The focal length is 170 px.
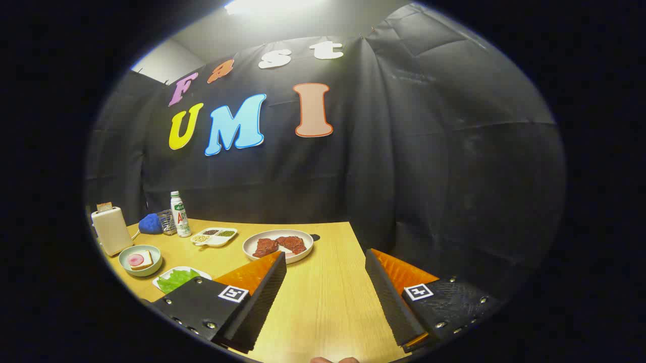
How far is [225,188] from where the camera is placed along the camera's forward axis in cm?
67.1

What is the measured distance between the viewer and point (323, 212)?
0.73m

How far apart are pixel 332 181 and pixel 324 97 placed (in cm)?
46.0

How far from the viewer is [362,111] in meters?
0.66

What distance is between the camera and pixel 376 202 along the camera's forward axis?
0.69 meters

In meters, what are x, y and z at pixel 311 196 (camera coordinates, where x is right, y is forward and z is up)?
(-0.075, 0.719, -0.045)

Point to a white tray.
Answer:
(202, 274)

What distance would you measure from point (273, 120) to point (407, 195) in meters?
0.69

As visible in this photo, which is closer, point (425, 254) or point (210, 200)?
point (425, 254)

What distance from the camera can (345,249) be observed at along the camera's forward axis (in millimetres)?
434

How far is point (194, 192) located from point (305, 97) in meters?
0.79

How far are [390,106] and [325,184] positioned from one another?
50.2 cm

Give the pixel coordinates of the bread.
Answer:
(146, 258)

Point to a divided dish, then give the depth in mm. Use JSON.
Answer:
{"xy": [214, 236], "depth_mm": 466}

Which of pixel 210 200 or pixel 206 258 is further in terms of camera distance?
pixel 210 200

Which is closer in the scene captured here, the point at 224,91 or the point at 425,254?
the point at 425,254

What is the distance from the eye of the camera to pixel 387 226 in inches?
27.05

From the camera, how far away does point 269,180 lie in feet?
2.24

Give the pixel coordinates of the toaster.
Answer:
(111,230)

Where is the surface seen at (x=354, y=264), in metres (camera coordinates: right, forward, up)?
(0.062, 0.348, -0.208)

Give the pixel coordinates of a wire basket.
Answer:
(166,222)

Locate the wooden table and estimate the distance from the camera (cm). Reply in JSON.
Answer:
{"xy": [323, 302], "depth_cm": 22.3}

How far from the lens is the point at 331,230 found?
0.59 metres
